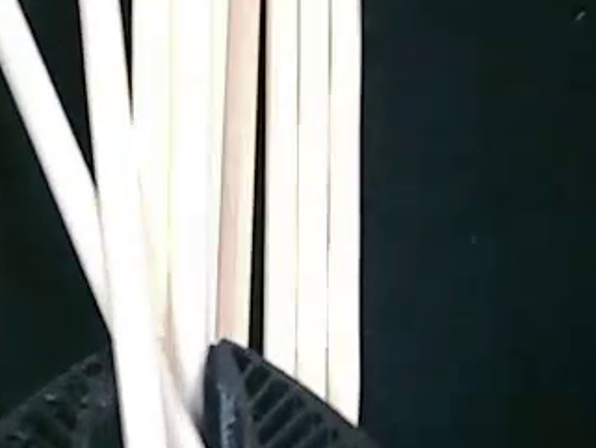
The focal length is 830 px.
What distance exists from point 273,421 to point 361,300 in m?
0.039

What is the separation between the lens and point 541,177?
159 millimetres

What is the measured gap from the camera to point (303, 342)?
14.7 cm

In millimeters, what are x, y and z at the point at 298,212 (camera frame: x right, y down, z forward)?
(0, -2, 149)

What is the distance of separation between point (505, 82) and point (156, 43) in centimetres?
6.6

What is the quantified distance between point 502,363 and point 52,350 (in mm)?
80

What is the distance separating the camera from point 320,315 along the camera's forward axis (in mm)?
148

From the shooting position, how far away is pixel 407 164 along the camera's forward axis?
0.504ft

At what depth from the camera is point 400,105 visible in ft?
0.506

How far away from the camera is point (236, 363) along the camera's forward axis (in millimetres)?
131

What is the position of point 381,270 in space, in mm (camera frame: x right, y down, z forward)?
(15, 8, 151)

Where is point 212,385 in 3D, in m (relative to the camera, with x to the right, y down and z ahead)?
(-0.013, 0.025, 0.127)

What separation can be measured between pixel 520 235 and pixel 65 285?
0.270ft

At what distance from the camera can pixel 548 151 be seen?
159 millimetres

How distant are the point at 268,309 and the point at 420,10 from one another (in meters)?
0.061

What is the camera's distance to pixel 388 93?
0.505 ft

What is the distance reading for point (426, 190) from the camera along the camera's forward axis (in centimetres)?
15.4

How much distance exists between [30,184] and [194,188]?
0.094ft
